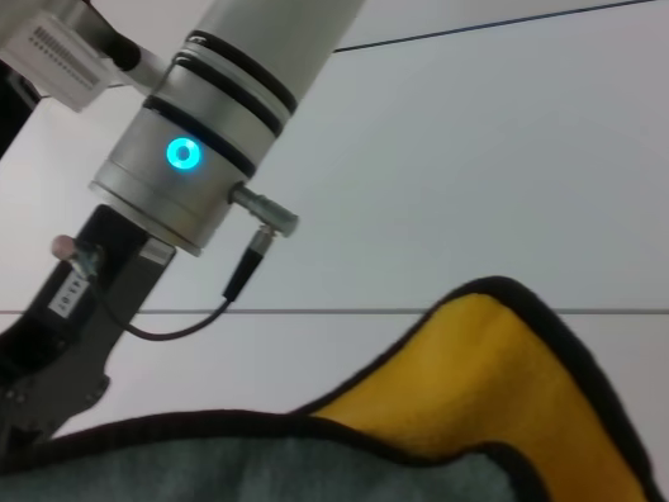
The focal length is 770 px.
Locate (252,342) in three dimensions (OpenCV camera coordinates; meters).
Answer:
(-0.072, 0.081, 0.674)

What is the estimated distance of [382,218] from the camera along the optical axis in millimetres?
715

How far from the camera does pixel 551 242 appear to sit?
25.06 inches

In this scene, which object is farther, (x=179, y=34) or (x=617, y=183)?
(x=179, y=34)

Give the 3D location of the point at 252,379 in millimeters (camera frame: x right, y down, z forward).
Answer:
(-69, 109, 650)

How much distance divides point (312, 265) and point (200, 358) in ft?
0.428

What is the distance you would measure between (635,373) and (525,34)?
0.399 metres

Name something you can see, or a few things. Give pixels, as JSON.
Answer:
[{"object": "towel", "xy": [480, 444]}]

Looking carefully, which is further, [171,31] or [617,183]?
[171,31]

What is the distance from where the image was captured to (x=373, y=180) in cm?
74.9

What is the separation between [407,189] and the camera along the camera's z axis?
727mm

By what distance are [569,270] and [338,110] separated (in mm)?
328

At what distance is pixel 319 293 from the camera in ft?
2.245

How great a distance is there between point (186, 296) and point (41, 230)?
0.251 meters

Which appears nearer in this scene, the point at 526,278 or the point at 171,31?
the point at 526,278

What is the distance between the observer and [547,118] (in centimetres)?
72.3

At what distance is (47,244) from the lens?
33.87 inches

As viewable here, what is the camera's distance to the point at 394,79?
831mm
